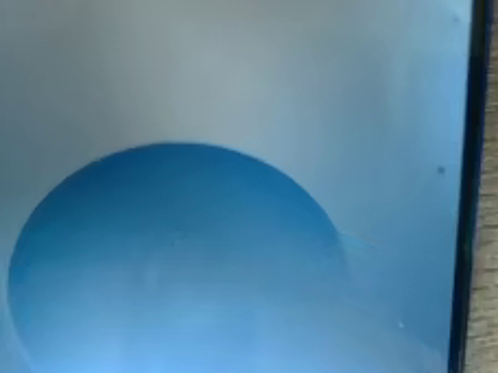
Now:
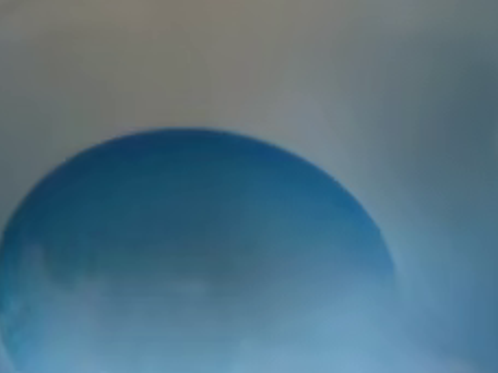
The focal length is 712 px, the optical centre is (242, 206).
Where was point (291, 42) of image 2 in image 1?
[288, 83]
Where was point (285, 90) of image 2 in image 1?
[290, 120]
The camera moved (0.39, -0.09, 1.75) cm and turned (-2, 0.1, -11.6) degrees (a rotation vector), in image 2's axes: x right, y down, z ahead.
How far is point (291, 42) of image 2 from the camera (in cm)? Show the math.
Same point in image 1: (288, 83)
Lens distortion: small
With the camera's turn undone = (288, 83) rotated by (2, -0.1, 11.6) degrees = (314, 69)
Parallax in y = 69 - 42 = 27 px
Pixels from centre = 69 - 206 = -137 px
Depth = (focal length * move down - pixels from centre * move ahead) / parallax = (712 * (-0.09) - (-137) * 1.75) / 27 = (-64.08 - (-239.75)) / 27 = 175.67 / 27 = 6.5 cm
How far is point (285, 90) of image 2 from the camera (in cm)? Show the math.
Same point in image 1: (290, 120)
Lens distortion: small
With the camera's turn undone = (290, 120) rotated by (2, -0.1, 11.6) degrees = (308, 106)
Parallax in x = 308 - 285 = 23 px
Pixels from centre = 308 - 242 = 66 px
Depth = (focal length * move right - pixels from centre * move ahead) / parallax = (712 * 0.39 - 66 * 1.75) / 23 = (277.68 - 115.5) / 23 = 162.18 / 23 = 7.1 cm
